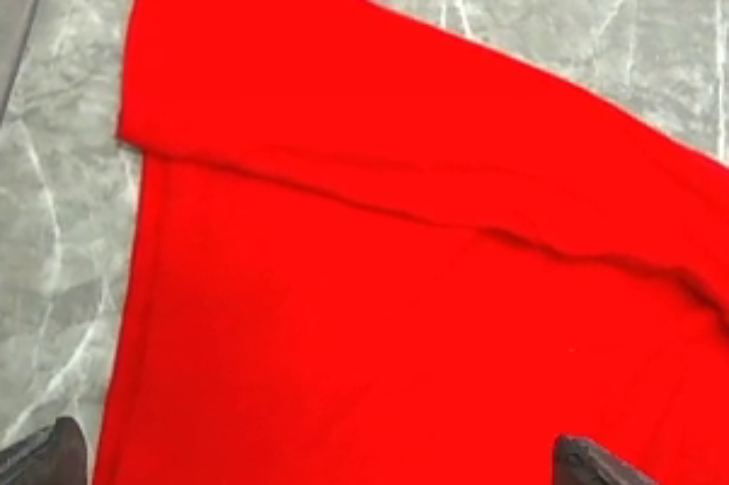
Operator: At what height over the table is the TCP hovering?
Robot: I'd estimate 194 mm.
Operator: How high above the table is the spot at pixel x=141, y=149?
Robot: Its height is 0 mm.
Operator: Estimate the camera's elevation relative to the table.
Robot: It's 325 mm up.
